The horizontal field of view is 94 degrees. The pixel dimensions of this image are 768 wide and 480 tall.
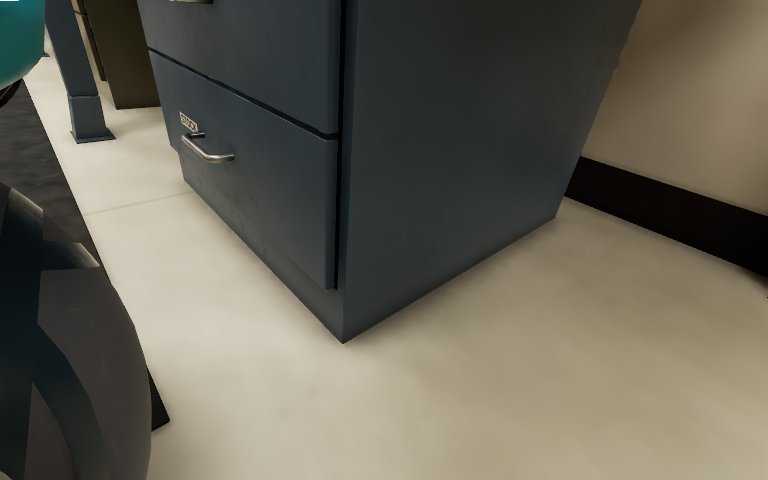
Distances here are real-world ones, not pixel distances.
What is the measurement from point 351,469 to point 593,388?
28.7 cm

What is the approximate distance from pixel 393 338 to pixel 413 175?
204 mm

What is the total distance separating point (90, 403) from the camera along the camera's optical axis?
0.137 metres

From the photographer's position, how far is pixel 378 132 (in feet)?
1.027

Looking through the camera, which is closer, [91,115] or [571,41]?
[571,41]

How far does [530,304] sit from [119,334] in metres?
0.493

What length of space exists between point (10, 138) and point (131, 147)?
26.1 cm

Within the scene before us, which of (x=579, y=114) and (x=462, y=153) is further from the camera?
(x=579, y=114)

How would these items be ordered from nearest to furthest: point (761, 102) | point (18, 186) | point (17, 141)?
point (761, 102)
point (18, 186)
point (17, 141)

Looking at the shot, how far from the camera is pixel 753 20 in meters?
0.574

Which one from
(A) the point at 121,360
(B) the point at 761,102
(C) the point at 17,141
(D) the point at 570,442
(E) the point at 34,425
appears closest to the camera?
(E) the point at 34,425

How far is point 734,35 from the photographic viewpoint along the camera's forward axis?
0.594 metres

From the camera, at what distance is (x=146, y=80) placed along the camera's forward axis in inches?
44.25

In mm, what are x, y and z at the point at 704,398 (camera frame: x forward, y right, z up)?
(417, 369, -183)

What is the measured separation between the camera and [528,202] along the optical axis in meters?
0.624

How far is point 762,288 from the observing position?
0.619 metres

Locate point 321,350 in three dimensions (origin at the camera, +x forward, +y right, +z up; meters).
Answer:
(0.423, -0.073, -0.129)

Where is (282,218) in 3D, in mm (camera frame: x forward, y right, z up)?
(413, -116, 25)

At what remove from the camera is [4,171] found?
706 millimetres

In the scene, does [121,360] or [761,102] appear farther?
[761,102]

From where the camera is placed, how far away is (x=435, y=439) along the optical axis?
348mm

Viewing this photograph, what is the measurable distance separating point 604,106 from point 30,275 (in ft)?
2.989

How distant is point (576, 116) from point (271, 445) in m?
0.629
